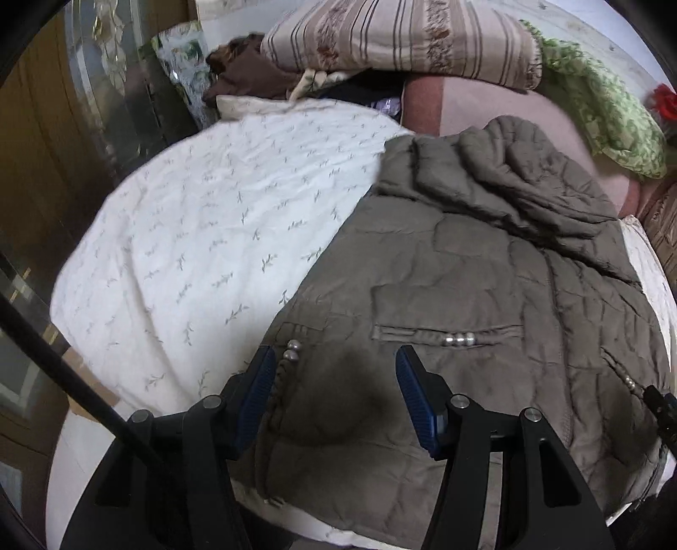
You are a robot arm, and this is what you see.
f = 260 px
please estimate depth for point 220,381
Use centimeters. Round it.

19

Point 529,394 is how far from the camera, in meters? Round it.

0.15

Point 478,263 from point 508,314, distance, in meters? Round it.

0.06

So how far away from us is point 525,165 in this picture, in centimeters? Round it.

25

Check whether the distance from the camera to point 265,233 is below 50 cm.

yep

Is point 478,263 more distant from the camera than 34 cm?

nope

